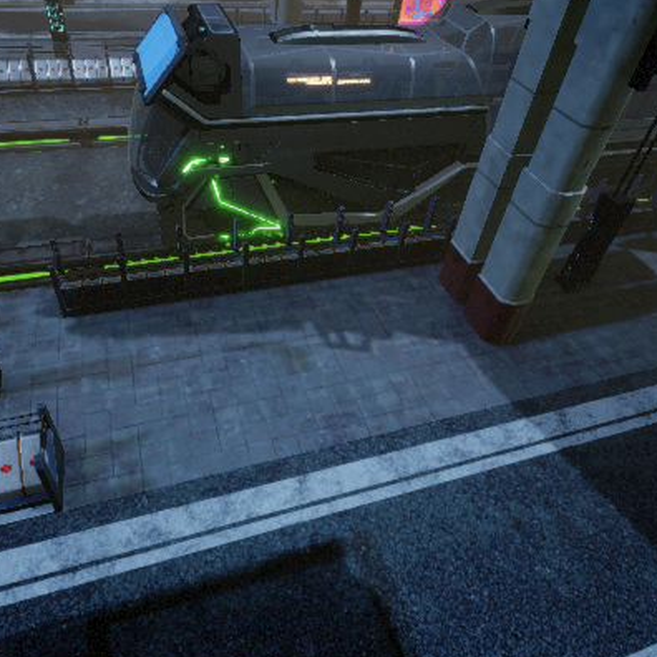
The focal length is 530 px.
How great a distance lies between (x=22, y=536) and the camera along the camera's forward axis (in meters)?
7.53

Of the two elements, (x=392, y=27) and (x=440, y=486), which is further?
(x=392, y=27)

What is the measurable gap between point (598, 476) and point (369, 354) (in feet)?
14.4

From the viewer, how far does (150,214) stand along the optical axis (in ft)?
48.0

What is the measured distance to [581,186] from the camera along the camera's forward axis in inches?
337

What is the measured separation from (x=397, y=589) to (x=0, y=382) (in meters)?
7.22

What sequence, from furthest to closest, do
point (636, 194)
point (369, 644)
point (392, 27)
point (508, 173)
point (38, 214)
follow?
point (636, 194), point (38, 214), point (392, 27), point (508, 173), point (369, 644)

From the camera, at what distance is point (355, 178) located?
1210 cm

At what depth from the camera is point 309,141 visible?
1084 cm

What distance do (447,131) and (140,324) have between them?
25.9 ft

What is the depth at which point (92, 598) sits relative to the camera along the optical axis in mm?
7154

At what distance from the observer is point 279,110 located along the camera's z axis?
10.2 metres

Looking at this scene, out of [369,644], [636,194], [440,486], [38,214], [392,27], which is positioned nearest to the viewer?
[369,644]

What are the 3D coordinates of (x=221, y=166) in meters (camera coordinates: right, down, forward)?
(-2.22, -3.36, 10.55)

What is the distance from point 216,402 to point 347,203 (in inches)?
229

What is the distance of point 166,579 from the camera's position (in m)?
7.42

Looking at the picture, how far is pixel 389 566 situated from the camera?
26.0 ft

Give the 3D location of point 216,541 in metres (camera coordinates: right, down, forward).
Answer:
(-1.62, 3.00, 7.84)

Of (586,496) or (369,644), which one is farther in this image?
(586,496)

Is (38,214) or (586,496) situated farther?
(38,214)

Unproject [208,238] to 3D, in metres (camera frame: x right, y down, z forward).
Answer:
(-2.87, -2.19, 12.30)

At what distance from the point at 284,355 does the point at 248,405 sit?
1.32 meters

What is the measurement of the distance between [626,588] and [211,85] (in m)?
10.6
